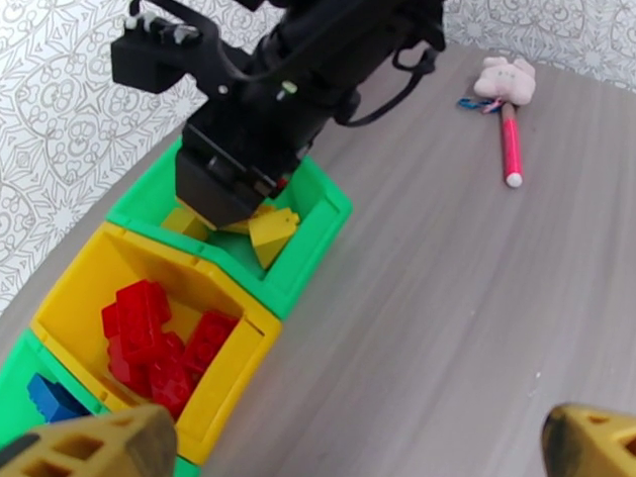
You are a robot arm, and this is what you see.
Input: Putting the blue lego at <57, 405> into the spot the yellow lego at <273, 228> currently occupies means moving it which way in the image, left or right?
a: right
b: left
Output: a
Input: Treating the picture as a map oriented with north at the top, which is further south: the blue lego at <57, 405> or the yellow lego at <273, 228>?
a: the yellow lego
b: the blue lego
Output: b
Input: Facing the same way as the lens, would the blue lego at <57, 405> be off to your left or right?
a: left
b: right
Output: a
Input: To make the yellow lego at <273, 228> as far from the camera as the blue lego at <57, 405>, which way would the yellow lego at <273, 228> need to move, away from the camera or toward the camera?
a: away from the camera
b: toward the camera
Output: b
